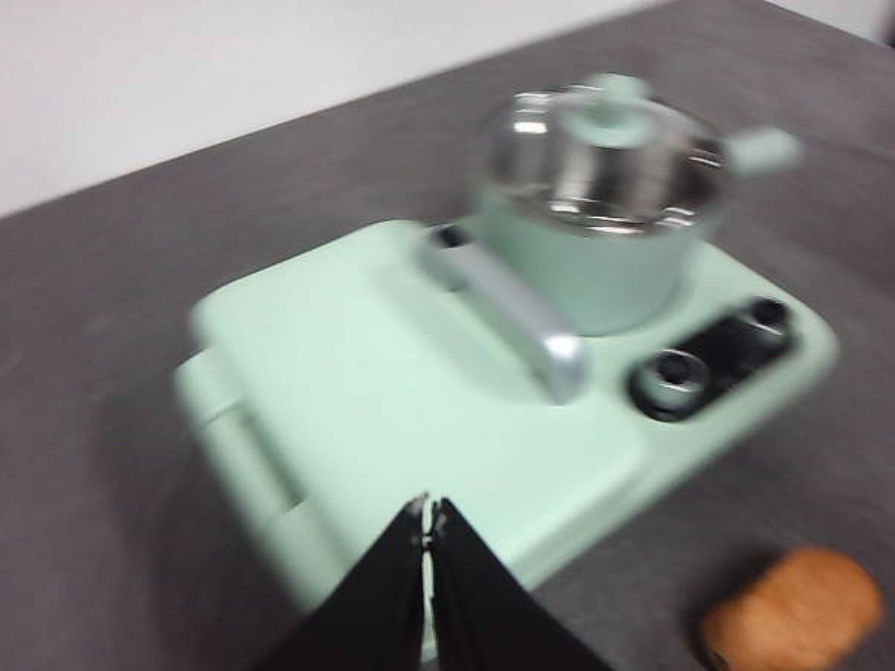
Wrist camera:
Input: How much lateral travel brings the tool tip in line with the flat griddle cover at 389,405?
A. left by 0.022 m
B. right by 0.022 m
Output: A
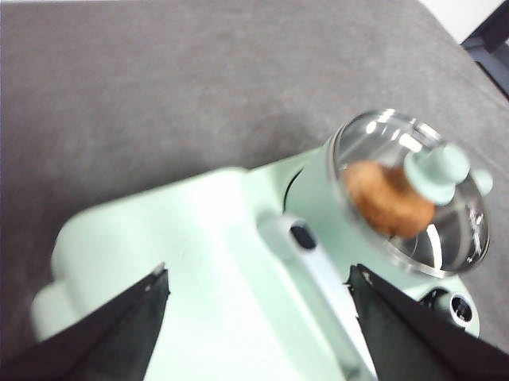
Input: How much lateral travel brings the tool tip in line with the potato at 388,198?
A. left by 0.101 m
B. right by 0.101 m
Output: B
